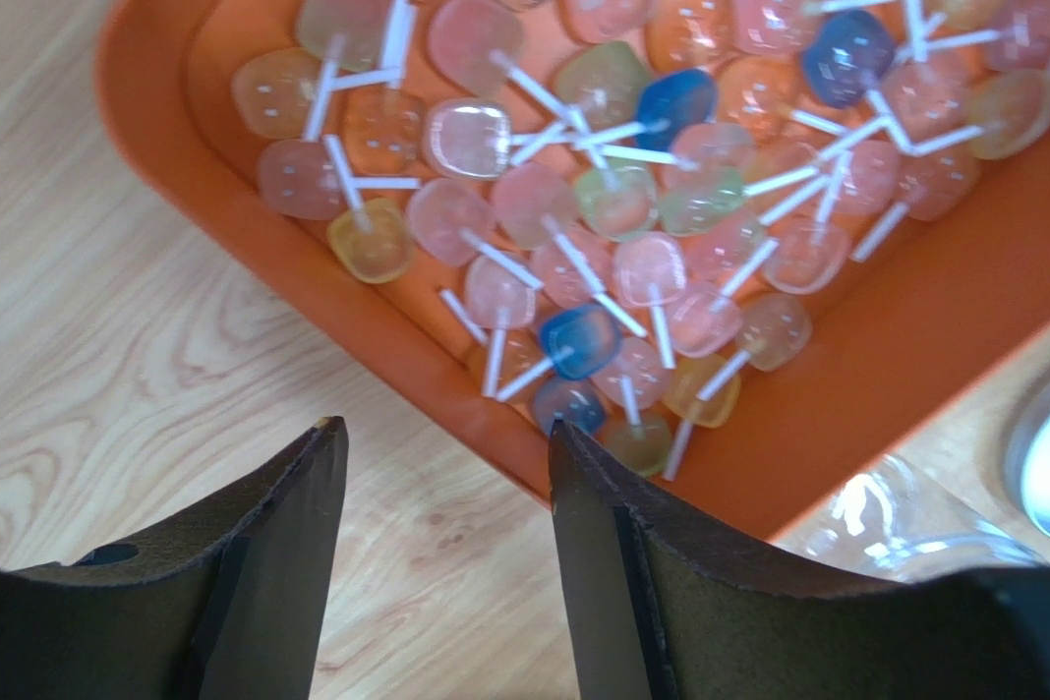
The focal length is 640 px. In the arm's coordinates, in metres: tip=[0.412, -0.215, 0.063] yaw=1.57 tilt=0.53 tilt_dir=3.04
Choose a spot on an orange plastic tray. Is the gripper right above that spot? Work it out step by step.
Orange plastic tray: at (928, 313)
Where the gripper would land: (445, 418)
Error right in the image ≈ 0.128 m
Error up in the image ≈ 0.022 m
Image right, in the arm's axes = (cos(yaw), sin(yaw)) = (cos(1.57), sin(1.57)) = (0.001, 1.000)
Image up, in the arm's axes = (-sin(yaw), cos(yaw)) = (-1.000, 0.001)
Move = error right × image right + error up × image up = 0.128 × (0.001, 1.000) + 0.022 × (-1.000, 0.001) = (-0.022, 0.128) m
Target = tip + move = (0.412, -0.215) + (-0.022, 0.128) = (0.390, -0.087) m
Length of the move = √((-0.022)² + 0.128²) = 0.130 m
Lined up (within 0.02 m)? 0.130 ≥ 0.02, so no
